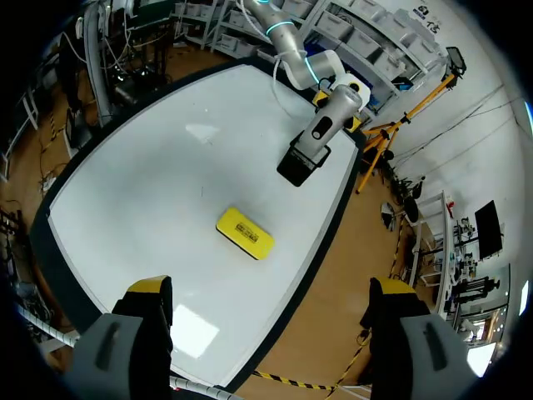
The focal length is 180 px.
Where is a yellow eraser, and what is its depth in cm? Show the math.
Position in the image: (234, 225)
Opposite edges: (223, 216), (269, 252)
Apparent size = √((269 - 223)² + (252 - 216)²) = 58 px
Actual size ≈ 10.9 cm
Depth = focal length × actual size / apparent size = 180 × 10.9 / 58 = 33.8 cm
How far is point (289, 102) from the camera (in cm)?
55.2
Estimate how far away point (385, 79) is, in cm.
105.7
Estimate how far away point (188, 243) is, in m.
0.295
